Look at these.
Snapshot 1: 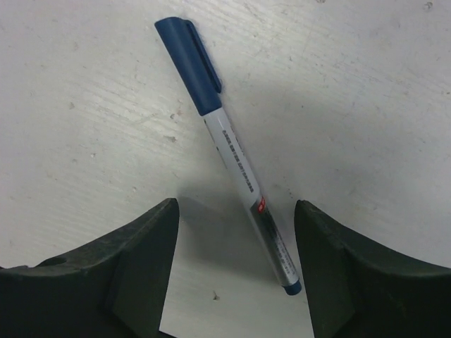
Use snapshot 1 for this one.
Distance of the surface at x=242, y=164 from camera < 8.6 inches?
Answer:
Yes.
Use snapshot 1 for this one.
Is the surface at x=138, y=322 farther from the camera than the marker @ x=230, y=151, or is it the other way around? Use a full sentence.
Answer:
Comparing the surface at x=138, y=322 with the marker @ x=230, y=151, the object at greater depth is the marker @ x=230, y=151.
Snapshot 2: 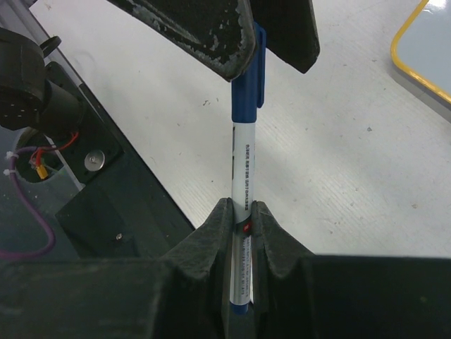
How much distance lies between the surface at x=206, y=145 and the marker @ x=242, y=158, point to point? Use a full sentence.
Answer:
A string stretched from the surface at x=206, y=145 to the marker @ x=242, y=158 would measure 9.9 inches.
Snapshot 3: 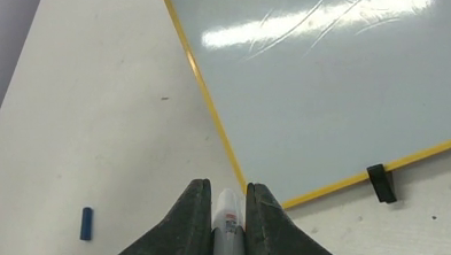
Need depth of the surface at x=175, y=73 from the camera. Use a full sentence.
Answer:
The surface at x=175, y=73 has a depth from the camera of 25.1 inches.
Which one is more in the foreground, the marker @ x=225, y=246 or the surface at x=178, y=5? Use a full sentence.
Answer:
Between the marker @ x=225, y=246 and the surface at x=178, y=5, the lens is nearest to the marker @ x=225, y=246.
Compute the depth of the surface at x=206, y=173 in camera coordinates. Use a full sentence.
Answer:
The surface at x=206, y=173 lies at roughly 21.3 inches from the camera.
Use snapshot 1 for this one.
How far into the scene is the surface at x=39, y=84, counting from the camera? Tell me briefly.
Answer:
The depth of the surface at x=39, y=84 is 5.8 inches.
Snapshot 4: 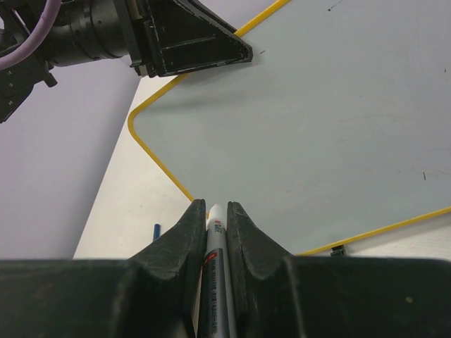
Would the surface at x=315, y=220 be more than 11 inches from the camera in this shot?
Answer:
Yes.
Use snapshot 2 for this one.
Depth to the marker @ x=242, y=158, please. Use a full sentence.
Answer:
The z-distance from the camera to the marker @ x=242, y=158 is 5.2 inches.
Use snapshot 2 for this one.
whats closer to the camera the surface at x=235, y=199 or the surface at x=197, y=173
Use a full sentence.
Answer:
Depth-wise, of the surface at x=235, y=199 and the surface at x=197, y=173, the nearer is the surface at x=235, y=199.
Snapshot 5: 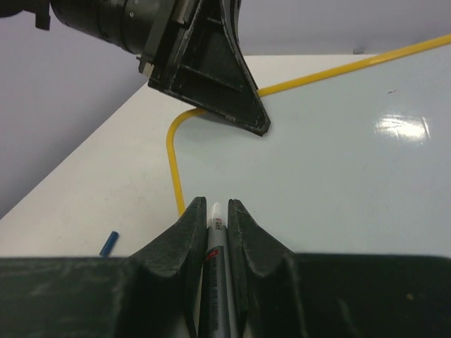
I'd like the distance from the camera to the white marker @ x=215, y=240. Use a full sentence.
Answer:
Along the camera's viewing axis, the white marker @ x=215, y=240 is 4.5 inches out.
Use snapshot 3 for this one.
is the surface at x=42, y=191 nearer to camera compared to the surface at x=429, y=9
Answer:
No.
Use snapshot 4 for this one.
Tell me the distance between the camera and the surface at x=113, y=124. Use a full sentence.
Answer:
The surface at x=113, y=124 appears at a camera distance of 38.2 inches.
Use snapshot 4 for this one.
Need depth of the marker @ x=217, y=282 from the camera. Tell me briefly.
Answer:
The camera is separated from the marker @ x=217, y=282 by 3.7 inches.
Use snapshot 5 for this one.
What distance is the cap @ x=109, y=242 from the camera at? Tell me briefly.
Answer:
From the lens, the cap @ x=109, y=242 is about 17.9 inches away.
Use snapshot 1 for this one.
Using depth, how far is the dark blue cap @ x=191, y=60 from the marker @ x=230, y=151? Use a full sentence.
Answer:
The direct distance between the dark blue cap @ x=191, y=60 and the marker @ x=230, y=151 works out to 1.7 inches.
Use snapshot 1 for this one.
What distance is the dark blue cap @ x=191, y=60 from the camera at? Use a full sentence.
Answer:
The camera is separated from the dark blue cap @ x=191, y=60 by 5.1 inches.
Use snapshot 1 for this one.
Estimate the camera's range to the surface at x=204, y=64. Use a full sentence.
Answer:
The camera sees the surface at x=204, y=64 at a depth of 5.3 inches.
